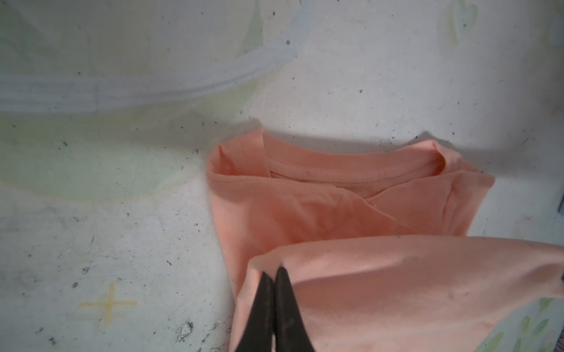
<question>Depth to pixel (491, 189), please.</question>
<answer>Approx. 9.7 inches</answer>
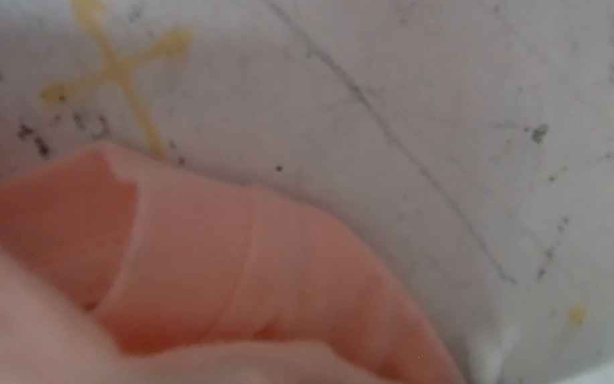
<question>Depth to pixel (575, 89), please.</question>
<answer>Approx. 2.8 inches</answer>
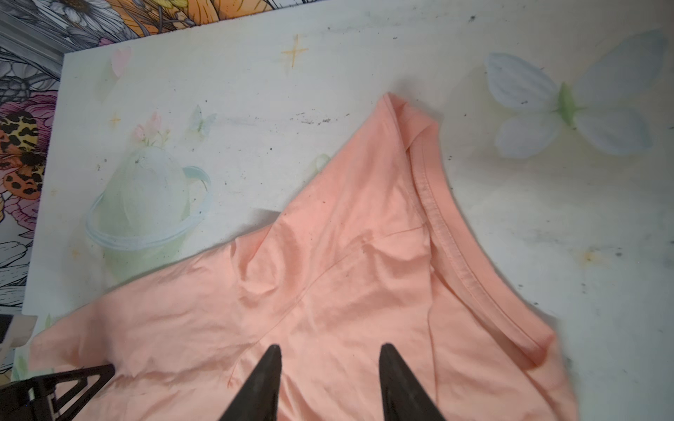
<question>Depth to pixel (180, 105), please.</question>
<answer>Approx. 12.9 inches</answer>
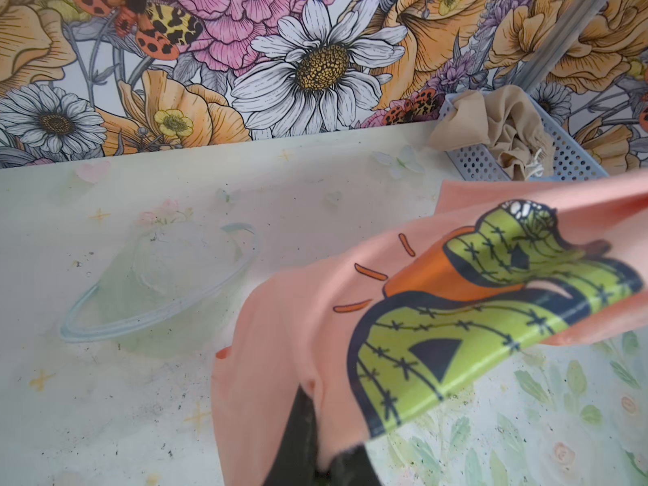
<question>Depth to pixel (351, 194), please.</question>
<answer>Approx. 20.9 inches</answer>
